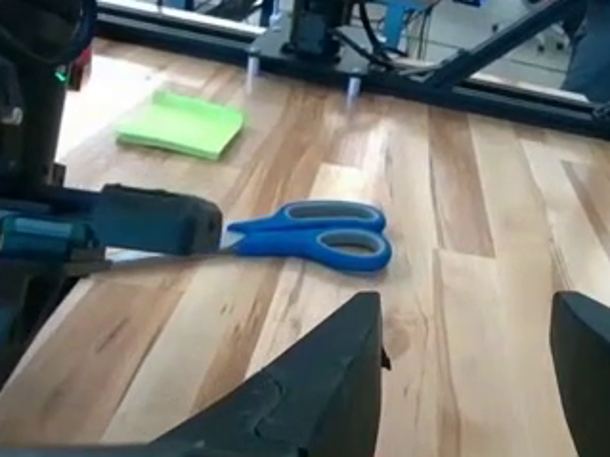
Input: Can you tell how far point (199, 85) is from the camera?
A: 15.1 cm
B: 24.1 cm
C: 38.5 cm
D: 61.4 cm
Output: D
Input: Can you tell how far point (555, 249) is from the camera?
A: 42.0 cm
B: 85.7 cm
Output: A
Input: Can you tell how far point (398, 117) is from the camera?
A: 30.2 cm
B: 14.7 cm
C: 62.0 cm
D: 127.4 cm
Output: C
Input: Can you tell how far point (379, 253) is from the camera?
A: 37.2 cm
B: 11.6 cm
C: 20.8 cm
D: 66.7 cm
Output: A
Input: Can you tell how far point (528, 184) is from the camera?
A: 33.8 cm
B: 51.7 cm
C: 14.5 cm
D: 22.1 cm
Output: B
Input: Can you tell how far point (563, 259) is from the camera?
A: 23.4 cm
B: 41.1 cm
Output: B
